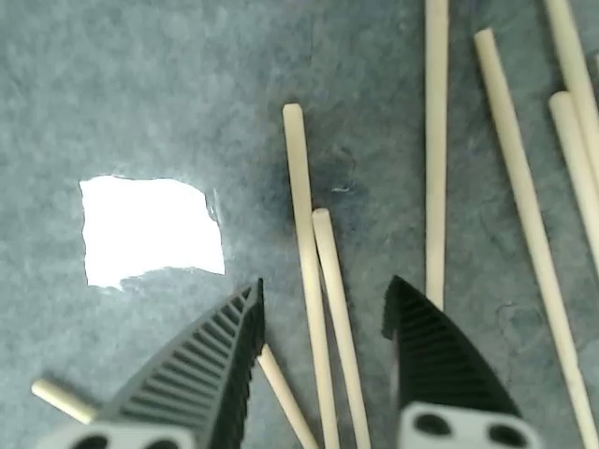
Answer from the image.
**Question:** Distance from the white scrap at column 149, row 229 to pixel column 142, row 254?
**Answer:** 1.0cm

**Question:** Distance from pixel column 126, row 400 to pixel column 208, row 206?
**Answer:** 6.2cm

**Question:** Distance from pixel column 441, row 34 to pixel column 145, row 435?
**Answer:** 10.8cm

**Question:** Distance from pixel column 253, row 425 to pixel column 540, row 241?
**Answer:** 12.9cm

